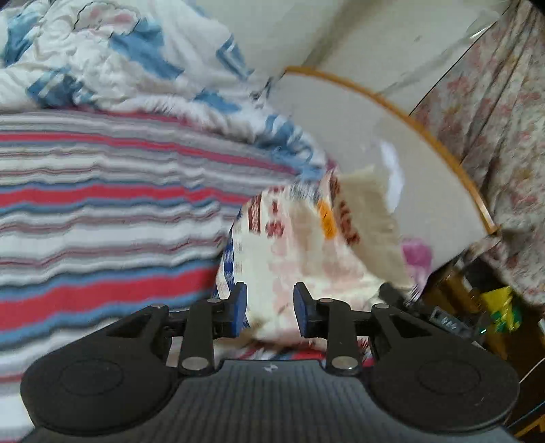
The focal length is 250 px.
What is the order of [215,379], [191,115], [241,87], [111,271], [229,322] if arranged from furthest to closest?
[241,87]
[191,115]
[111,271]
[229,322]
[215,379]

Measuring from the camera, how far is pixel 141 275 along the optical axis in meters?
0.245

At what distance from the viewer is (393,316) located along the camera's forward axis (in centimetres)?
8.4

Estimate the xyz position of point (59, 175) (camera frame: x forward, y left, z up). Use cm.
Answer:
(25.9, 29.0, 7.3)

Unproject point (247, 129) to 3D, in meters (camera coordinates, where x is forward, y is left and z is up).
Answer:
(0.716, 0.066, 0.293)

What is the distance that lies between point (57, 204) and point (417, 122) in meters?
1.322

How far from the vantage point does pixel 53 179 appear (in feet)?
0.813

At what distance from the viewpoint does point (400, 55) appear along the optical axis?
1023 mm

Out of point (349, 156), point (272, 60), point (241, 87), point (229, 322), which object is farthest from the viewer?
point (272, 60)

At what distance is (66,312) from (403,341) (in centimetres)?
23.9

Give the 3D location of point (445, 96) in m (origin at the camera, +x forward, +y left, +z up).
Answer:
(0.885, -0.834, 0.625)

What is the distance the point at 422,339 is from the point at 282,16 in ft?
5.280

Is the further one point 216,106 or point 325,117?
point 325,117

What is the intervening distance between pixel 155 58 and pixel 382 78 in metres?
1.147

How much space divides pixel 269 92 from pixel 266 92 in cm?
1.5

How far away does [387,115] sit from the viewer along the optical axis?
3.448 ft

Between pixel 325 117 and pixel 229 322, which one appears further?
pixel 325 117

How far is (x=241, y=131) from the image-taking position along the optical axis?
0.714 meters

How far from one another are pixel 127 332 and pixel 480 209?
1.143 metres

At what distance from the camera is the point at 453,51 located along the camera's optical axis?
803mm

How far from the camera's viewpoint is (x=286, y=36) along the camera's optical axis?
121.1 cm

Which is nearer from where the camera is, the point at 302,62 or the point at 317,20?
the point at 317,20

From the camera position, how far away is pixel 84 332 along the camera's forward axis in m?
0.161
